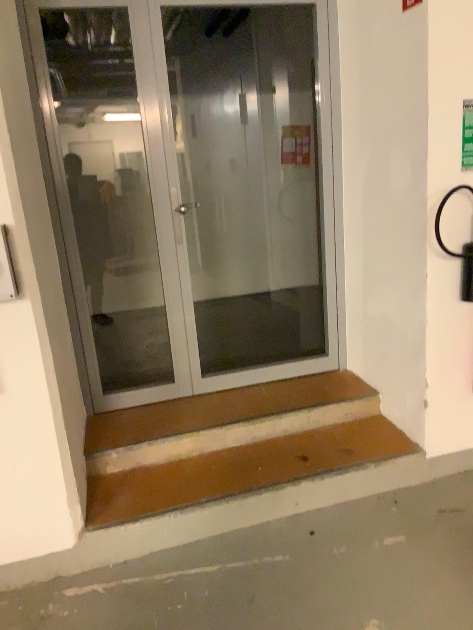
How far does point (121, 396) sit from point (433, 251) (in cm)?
177

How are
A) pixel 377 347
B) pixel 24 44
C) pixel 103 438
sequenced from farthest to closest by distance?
pixel 377 347 > pixel 103 438 > pixel 24 44

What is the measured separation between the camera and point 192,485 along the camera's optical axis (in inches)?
92.4

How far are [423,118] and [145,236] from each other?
3.16 metres

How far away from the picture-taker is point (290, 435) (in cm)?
266

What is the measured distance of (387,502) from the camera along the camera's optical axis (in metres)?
2.38

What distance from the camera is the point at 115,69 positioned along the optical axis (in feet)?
14.5

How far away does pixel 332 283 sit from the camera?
9.66ft

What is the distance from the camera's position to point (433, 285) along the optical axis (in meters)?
2.28

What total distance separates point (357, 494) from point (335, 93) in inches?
78.4

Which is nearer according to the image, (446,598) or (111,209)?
(446,598)

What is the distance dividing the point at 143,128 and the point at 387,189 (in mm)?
1226

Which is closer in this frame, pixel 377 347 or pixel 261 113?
pixel 377 347

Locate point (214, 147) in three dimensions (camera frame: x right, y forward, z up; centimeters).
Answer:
(-19, 483, 148)

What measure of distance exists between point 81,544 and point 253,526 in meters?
0.72

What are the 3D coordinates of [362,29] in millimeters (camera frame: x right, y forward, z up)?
(590, 2436, 1297)

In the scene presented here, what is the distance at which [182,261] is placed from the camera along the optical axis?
2.78m

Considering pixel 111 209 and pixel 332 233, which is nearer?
pixel 332 233

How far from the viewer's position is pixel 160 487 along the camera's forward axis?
7.68 feet

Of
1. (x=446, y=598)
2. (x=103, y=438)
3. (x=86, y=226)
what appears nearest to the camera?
(x=446, y=598)

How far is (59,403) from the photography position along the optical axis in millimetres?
1990

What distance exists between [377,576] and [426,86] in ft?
6.26

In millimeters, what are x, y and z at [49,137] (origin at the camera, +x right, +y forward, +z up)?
(-868, 2443, 795)
